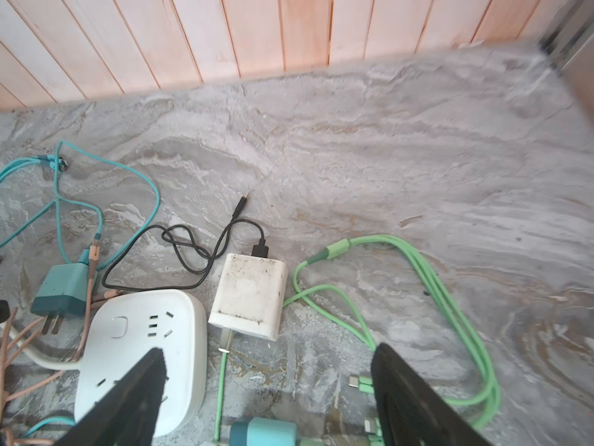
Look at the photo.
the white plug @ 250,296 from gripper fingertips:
106 mm
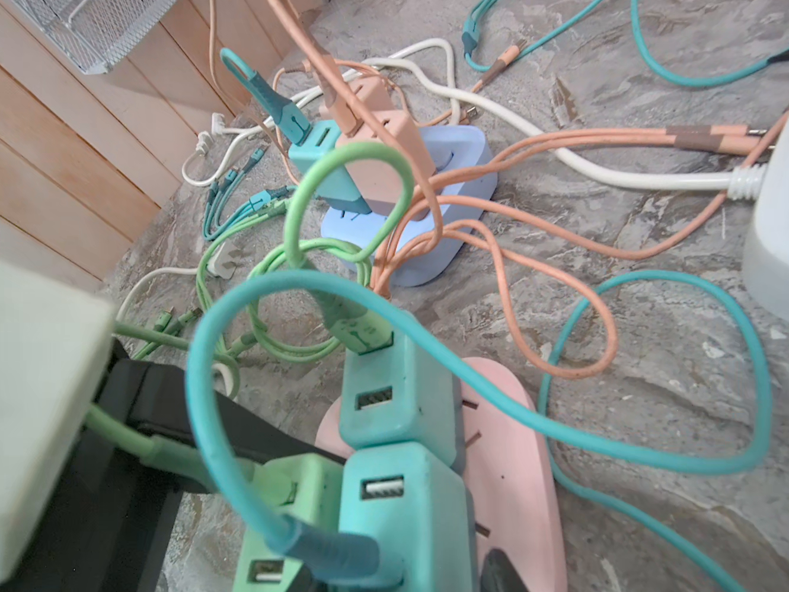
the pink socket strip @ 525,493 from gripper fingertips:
57 mm
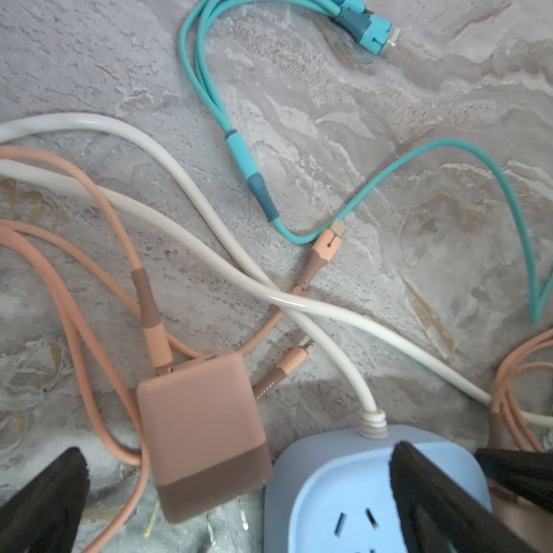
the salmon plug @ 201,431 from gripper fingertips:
20 mm
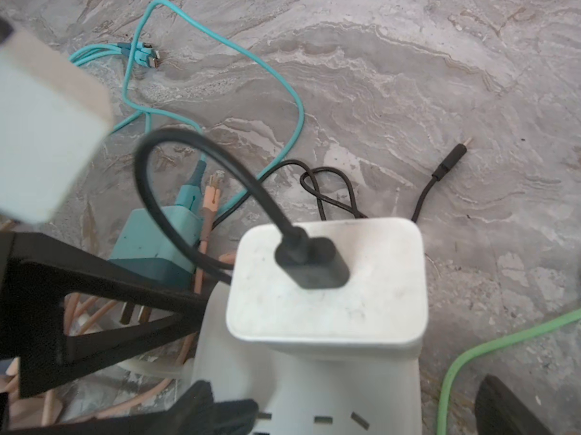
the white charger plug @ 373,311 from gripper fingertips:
32 mm
